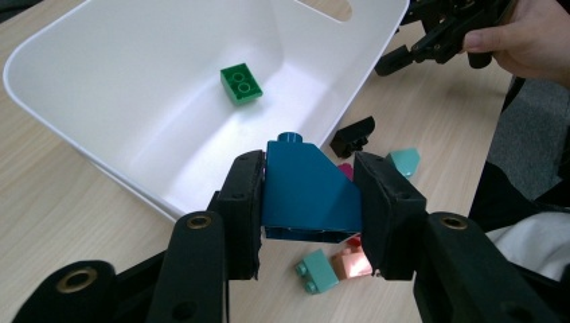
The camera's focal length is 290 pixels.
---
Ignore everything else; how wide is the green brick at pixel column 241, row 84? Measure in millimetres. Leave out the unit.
36
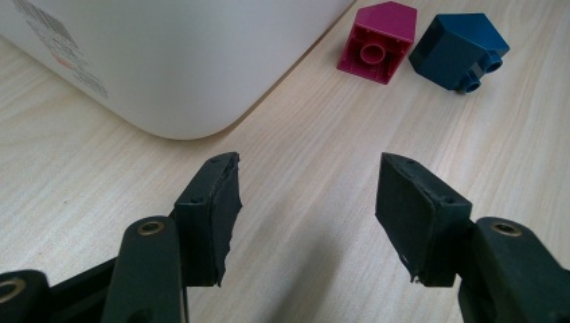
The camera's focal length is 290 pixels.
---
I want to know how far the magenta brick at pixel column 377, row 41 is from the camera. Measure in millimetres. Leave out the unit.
152
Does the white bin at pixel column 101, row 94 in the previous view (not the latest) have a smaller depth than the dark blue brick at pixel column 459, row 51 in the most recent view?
No.
